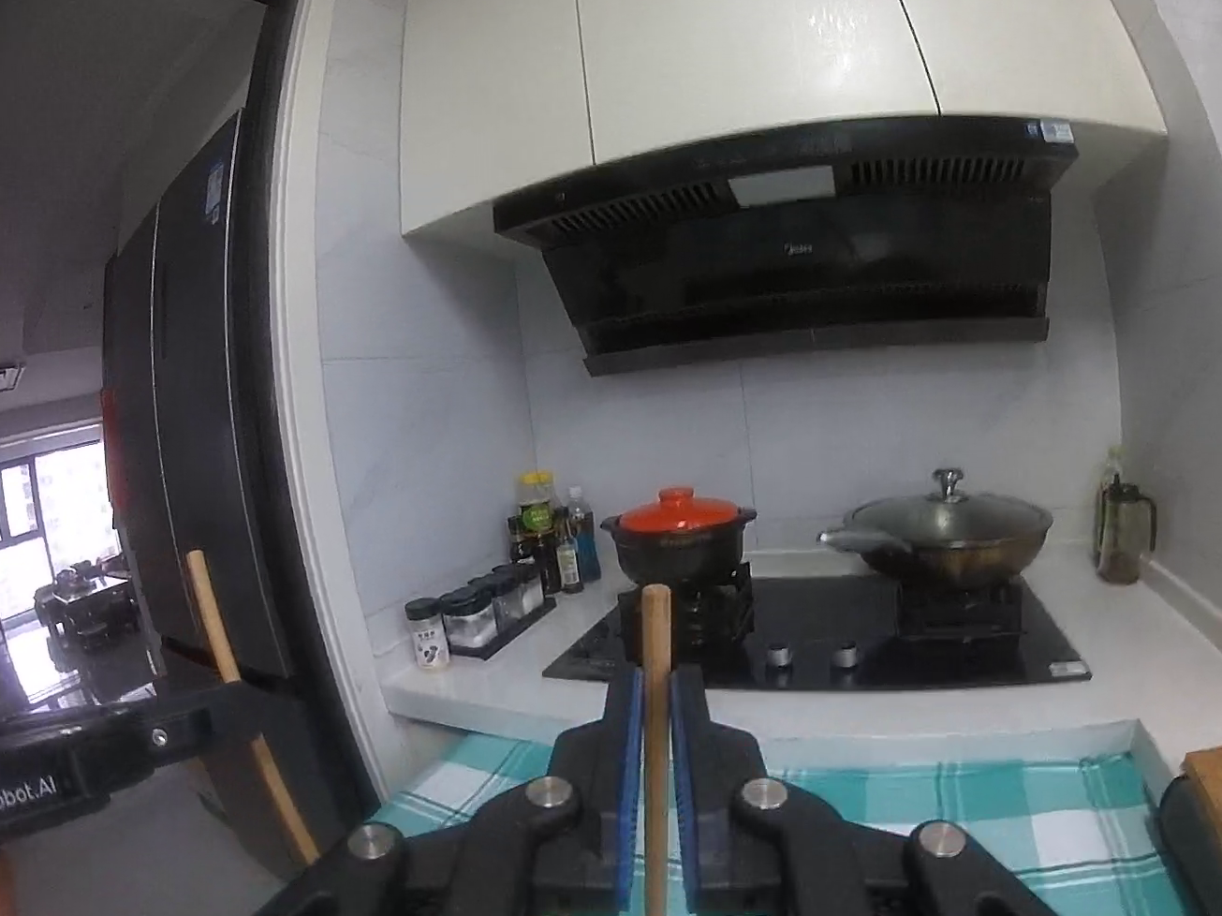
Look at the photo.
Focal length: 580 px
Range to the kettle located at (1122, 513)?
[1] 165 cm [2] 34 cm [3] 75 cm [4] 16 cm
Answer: 3
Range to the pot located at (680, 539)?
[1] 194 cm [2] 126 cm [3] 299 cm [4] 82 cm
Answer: 4
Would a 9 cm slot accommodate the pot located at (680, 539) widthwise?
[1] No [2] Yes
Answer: 1
